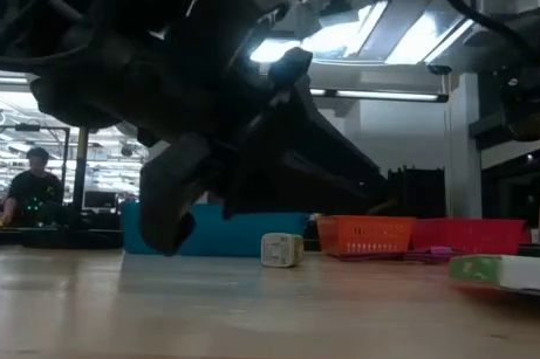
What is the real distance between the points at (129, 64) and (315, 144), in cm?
12.3
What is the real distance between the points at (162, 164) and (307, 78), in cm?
13.2
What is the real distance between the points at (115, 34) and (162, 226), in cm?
13.1
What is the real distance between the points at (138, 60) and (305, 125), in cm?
10.7
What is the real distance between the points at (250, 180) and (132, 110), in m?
0.083
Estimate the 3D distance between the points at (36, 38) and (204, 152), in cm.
16.3
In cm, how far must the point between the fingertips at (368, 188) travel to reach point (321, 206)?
3.2
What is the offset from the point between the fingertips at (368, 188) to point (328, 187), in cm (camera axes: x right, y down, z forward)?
-2.7, 0.0, -1.9
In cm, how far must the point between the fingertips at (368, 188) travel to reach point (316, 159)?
4.1
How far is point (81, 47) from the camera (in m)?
0.227
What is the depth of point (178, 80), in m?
0.203
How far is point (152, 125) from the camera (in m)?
0.231
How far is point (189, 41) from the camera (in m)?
0.192
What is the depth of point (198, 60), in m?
0.195
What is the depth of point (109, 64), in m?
0.224
